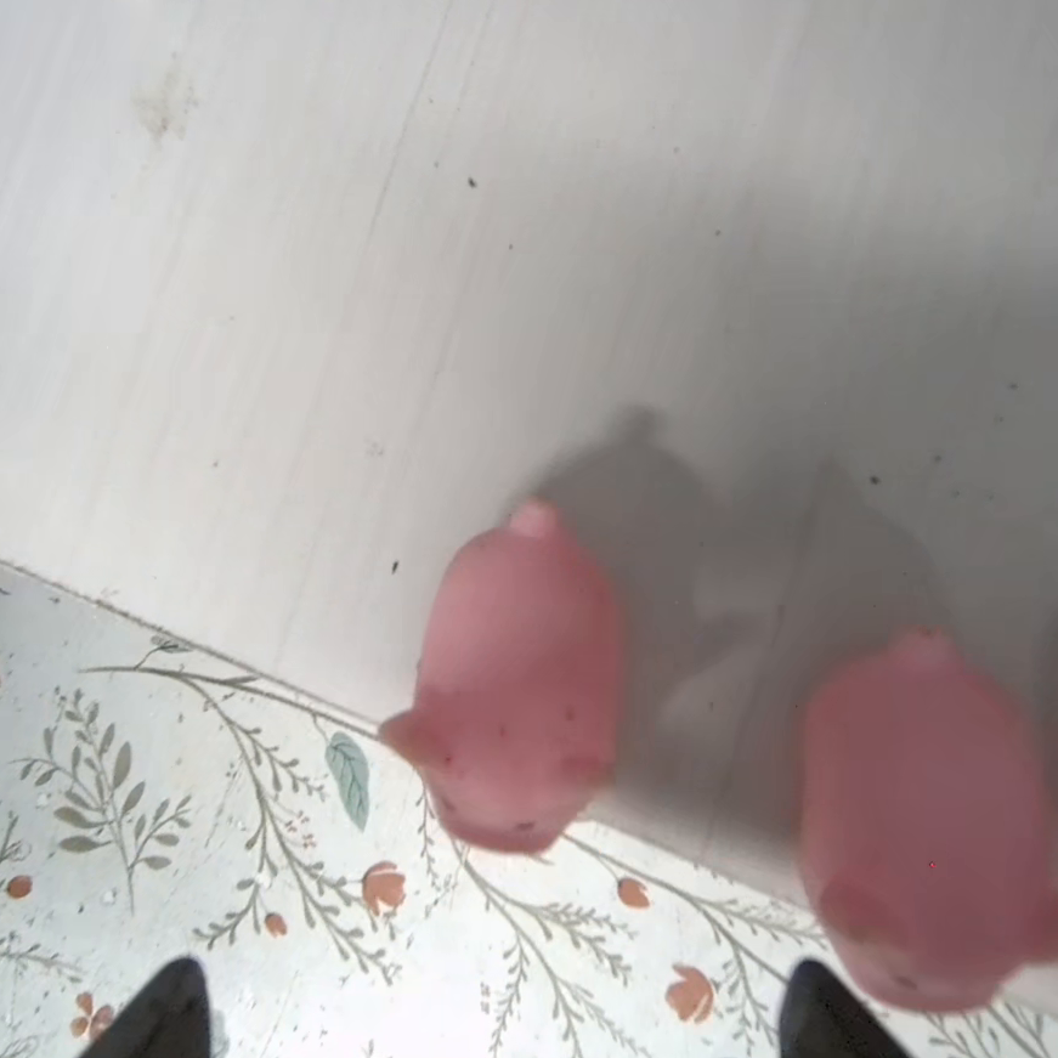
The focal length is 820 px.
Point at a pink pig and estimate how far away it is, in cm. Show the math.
Pixel: (509, 725)
Opposite edges: (459, 838), (580, 546)
Size in pixels = sqrt((580 - 459)**2 + (838 - 546)**2) = 316 px
Physical size ~ 4.4 cm
Distance = focal length * physical size / size in pixels = 820 * 4.4 / 316 = 11.4 cm
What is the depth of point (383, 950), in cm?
20.5
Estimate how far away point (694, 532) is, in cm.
13.6
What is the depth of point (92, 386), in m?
0.16
